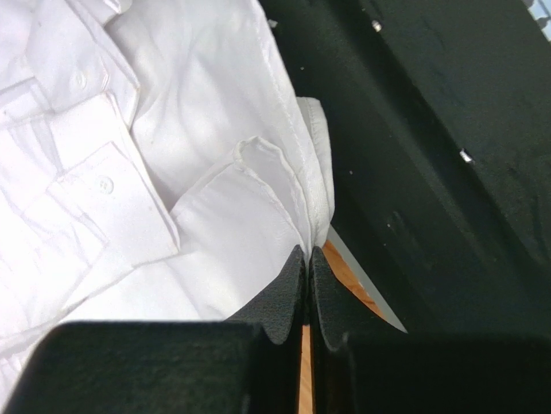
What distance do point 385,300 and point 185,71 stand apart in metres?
0.176

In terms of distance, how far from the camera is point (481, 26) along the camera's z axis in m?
0.159

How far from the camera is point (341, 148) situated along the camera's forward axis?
200 millimetres

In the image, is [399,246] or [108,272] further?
[108,272]

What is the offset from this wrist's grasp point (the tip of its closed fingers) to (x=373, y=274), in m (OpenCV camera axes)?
(0.045, 0.019, 0.066)

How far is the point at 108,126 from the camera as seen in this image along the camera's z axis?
0.236m

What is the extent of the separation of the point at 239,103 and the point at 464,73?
0.368 feet

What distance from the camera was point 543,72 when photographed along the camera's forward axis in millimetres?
154

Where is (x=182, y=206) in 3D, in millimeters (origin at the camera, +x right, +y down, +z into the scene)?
(-56, 0, 234)

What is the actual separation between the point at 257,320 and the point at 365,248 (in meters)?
0.144

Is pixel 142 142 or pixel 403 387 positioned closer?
pixel 403 387

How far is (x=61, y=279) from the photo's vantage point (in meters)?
0.286

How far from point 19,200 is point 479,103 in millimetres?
304

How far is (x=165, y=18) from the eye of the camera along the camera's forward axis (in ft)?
0.699

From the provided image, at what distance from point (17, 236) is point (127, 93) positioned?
151mm

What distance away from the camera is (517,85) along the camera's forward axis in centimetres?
15.9

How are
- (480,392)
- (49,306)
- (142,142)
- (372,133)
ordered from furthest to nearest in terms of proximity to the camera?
1. (49,306)
2. (142,142)
3. (372,133)
4. (480,392)

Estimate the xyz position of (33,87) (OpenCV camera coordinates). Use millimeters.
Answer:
(-156, -77, 255)

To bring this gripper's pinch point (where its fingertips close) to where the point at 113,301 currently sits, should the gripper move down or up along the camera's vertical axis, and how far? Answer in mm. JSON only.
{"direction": "down", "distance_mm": 47}

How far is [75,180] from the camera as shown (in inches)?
10.04

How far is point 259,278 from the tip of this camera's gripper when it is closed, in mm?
78

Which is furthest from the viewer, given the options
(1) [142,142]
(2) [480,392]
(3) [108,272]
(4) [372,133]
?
(3) [108,272]

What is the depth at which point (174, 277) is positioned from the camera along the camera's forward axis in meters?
0.253

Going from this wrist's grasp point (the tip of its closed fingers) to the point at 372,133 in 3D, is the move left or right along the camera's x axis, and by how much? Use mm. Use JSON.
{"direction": "right", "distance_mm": 38}

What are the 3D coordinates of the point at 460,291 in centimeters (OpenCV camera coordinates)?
(10.2, 4.7, 19.6)

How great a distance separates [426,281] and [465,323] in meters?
0.033
